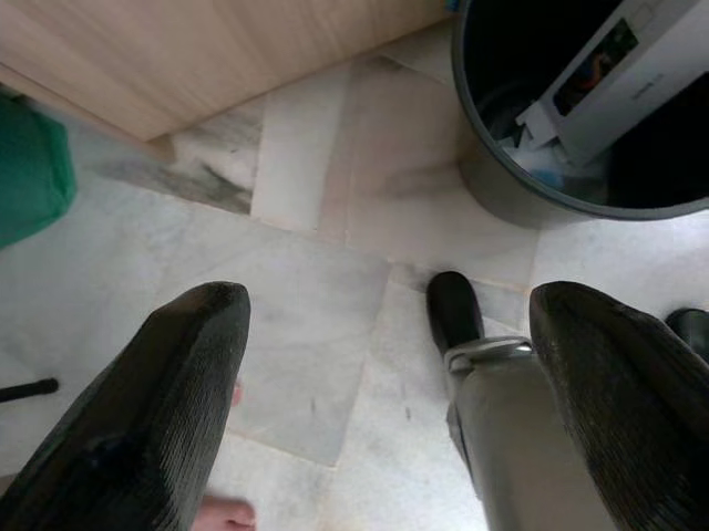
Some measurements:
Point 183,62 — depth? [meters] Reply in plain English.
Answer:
Point 183,62 appears at a camera distance of 0.505 meters.
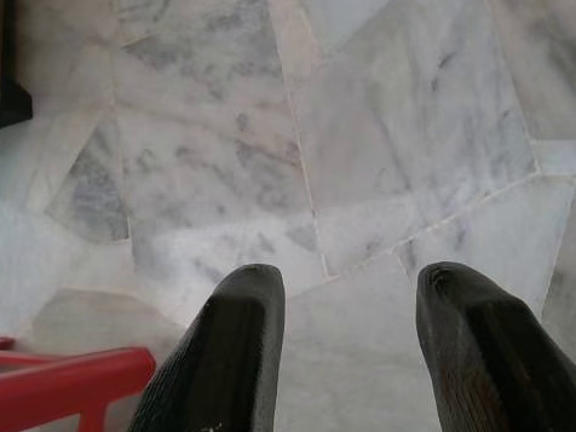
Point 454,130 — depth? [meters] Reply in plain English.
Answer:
Point 454,130 appears at a camera distance of 0.704 meters.
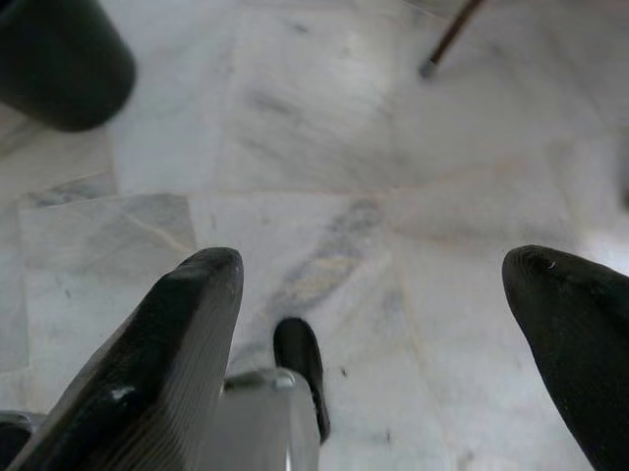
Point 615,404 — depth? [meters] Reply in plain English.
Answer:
Point 615,404 appears at a camera distance of 0.063 meters.
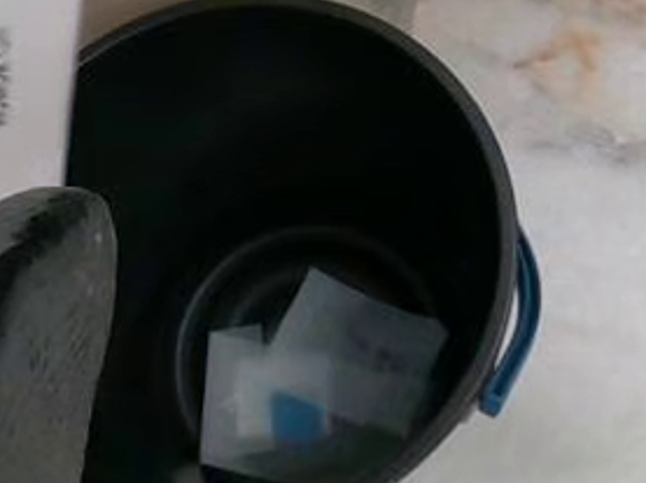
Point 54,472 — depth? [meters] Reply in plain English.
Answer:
Point 54,472 appears at a camera distance of 0.081 meters.
